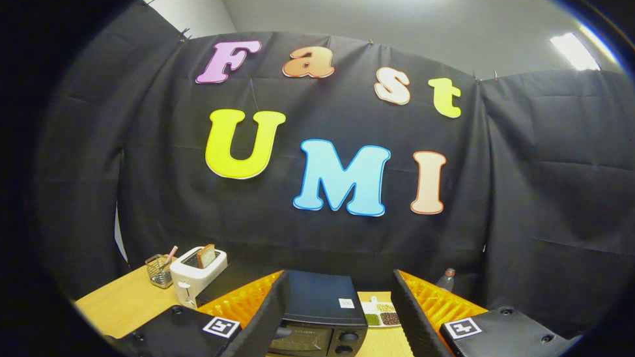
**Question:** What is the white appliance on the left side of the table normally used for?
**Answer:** It is normally used for toasting slices of bread.

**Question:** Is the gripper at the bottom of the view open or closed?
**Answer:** Open

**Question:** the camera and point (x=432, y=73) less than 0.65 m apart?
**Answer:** no

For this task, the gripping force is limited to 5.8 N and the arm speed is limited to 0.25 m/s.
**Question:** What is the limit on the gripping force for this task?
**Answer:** 5.8 N

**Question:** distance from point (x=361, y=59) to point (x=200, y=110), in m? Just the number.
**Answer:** 0.815

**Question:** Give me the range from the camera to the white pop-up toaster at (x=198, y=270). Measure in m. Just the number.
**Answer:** 0.417

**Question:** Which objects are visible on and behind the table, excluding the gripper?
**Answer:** White toaster, wire mesh holder, black toaster oven, bottle, black curtain, coloured letters

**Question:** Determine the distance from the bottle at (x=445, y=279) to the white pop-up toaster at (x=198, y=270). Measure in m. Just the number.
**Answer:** 0.708

